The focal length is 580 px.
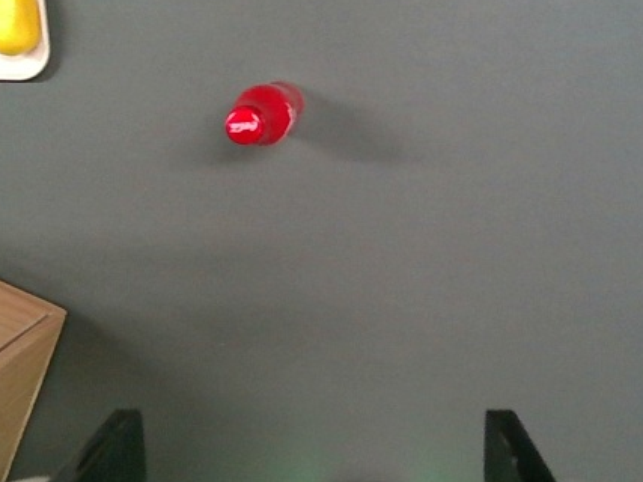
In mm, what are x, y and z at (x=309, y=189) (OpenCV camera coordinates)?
(-13, -57, 633)

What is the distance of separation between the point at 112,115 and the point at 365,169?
0.28 metres

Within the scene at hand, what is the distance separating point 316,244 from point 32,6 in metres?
0.38

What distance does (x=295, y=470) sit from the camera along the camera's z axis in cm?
74.3

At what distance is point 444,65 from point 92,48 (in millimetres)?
365

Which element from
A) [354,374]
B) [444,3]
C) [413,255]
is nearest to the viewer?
[444,3]

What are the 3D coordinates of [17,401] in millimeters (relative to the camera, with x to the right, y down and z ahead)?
(-336, 177, 657)

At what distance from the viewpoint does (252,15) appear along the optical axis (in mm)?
583

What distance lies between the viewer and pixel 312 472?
74.2 centimetres

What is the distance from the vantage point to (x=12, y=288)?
0.68 metres

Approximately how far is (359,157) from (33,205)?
1.204 feet

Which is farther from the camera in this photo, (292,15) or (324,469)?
(324,469)

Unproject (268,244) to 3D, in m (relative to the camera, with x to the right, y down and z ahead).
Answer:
(-0.058, 0.004, 0.655)

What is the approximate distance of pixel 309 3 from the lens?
0.58m

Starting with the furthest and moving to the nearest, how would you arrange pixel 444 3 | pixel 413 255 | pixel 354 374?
pixel 354 374 → pixel 413 255 → pixel 444 3

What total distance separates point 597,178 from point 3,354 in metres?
0.64

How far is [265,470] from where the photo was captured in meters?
0.74

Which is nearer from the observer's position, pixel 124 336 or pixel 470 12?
pixel 470 12

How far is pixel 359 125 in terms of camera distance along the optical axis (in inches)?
24.00

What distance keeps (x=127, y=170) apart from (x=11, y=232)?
0.16m

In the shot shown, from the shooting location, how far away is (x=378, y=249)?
64.9 centimetres

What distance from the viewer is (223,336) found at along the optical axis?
69.3cm
